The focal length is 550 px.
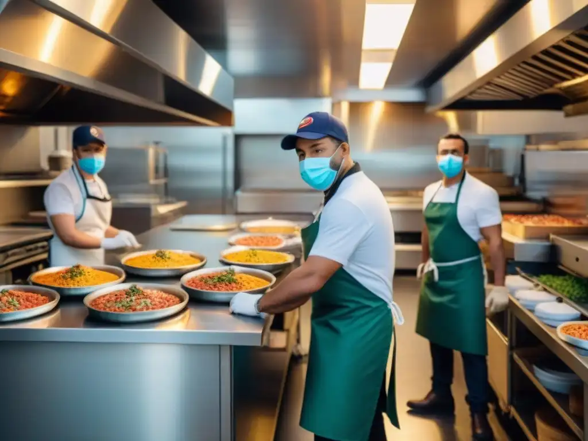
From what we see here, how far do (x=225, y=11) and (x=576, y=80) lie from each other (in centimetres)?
182

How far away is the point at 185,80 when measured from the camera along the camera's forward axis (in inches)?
96.4

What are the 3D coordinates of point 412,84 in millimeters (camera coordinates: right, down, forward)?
(1271, -1468, 5957)

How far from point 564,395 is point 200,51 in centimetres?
229

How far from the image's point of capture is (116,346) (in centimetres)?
176

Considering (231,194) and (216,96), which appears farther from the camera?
(231,194)

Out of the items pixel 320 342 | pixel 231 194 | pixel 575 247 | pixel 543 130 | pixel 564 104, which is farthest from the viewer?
pixel 231 194

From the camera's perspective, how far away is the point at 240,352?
2004 mm

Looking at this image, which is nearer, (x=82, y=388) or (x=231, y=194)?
(x=82, y=388)

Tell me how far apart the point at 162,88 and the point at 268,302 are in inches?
62.8

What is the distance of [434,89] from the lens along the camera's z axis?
3.88 meters

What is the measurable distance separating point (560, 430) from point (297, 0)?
229cm

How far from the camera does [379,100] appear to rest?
22.7ft

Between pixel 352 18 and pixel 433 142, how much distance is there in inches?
178

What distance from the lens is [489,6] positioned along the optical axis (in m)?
2.90

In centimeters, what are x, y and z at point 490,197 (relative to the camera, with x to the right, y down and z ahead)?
(107, -12, 300)

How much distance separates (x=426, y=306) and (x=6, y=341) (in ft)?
7.36

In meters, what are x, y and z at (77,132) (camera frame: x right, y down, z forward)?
(-1.22, -0.50, 3.12)

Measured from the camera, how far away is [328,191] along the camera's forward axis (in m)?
2.18

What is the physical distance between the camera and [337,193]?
202 cm

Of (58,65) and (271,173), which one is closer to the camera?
(58,65)

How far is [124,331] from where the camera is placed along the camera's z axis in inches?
67.9

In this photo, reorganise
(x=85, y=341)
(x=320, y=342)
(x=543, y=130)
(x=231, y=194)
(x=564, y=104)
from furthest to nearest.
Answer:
(x=231, y=194)
(x=543, y=130)
(x=564, y=104)
(x=320, y=342)
(x=85, y=341)
